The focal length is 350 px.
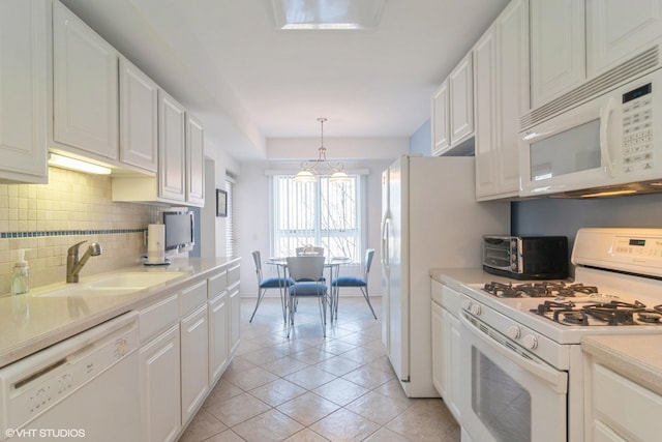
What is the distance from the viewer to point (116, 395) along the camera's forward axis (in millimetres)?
1240

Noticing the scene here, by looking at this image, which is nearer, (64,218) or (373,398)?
(64,218)

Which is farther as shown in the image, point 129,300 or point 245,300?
point 245,300

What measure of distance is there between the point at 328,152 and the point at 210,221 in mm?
2027

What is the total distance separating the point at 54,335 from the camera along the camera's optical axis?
3.16 ft

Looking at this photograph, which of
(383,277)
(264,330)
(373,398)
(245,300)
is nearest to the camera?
(373,398)

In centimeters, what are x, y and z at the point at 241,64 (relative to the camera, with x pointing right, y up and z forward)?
(-70, 123, 274)

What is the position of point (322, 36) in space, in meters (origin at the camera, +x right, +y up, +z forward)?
(-0.06, 1.23, 2.32)

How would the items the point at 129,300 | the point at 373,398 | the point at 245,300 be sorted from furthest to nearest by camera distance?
the point at 245,300 > the point at 373,398 > the point at 129,300

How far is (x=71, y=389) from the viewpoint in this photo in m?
1.01

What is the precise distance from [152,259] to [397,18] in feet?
7.78

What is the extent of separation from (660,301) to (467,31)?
186cm

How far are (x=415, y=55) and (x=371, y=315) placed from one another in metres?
3.14

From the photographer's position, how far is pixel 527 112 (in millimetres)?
1675

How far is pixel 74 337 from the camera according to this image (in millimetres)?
1045

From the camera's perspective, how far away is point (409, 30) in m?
2.26

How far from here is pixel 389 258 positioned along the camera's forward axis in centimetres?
277

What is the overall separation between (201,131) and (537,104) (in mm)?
2612

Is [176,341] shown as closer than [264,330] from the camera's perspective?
Yes

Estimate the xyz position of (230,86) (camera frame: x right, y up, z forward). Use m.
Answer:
(-0.91, 1.22, 3.15)

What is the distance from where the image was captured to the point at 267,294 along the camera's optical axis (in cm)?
571

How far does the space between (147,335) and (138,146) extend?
1.14 m

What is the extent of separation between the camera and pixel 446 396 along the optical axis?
205 cm
